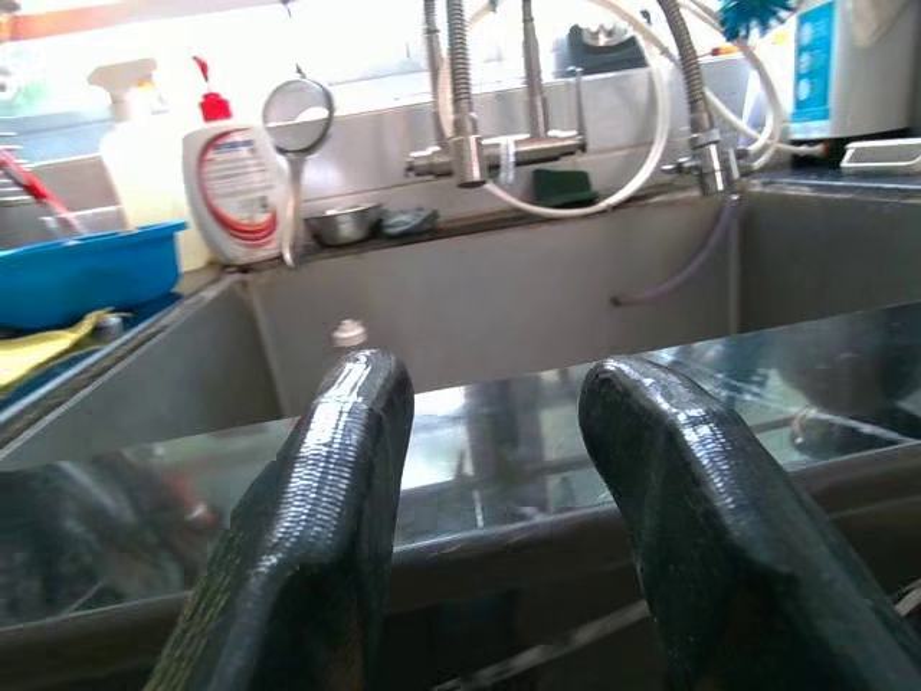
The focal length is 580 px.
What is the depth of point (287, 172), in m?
0.571
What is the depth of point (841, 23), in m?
0.501
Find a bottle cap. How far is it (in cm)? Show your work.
Position in the image: (348, 333)
Edges: (331, 333), (367, 333)
Apparent size = 367 - 331 = 36 px
True size ≈ 3.3 cm
Distance from the camera = focal length * true size / apparent size = 580 * 3.3 / 36 = 53.2 cm
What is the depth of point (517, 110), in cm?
59.6
